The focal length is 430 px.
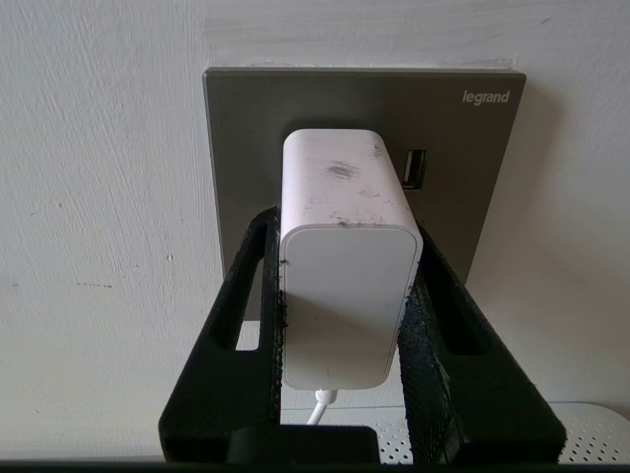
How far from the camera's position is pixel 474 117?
0.124 m

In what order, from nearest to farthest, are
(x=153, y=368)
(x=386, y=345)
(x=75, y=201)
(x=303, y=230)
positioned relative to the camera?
(x=303, y=230)
(x=386, y=345)
(x=75, y=201)
(x=153, y=368)

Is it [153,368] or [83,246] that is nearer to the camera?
[83,246]

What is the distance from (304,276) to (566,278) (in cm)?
12.1

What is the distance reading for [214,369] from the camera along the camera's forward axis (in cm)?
7.4

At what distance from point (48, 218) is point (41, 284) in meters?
0.031

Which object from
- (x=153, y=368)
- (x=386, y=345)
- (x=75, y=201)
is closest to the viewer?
(x=386, y=345)

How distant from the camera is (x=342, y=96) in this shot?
11.8 cm

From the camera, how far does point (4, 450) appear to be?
8.34 inches

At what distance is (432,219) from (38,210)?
5.16 inches

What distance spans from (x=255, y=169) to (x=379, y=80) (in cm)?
4.3

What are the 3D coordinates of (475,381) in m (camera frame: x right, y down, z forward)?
(0.027, 0.025, 0.074)

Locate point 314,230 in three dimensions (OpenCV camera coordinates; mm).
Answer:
(0, -1, 89)

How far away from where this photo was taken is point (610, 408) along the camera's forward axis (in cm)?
21.3

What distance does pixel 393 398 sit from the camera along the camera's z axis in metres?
0.194

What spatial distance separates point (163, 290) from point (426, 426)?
0.112 metres

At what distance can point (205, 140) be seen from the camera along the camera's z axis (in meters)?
0.130

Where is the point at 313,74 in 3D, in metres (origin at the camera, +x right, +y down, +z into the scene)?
(-0.001, -0.043, 0.115)

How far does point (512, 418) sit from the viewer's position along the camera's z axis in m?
0.068

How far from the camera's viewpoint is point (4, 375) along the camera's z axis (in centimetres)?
18.1

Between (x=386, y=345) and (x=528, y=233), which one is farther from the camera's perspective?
(x=528, y=233)

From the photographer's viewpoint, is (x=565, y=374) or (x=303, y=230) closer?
(x=303, y=230)

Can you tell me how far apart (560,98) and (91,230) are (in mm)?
155
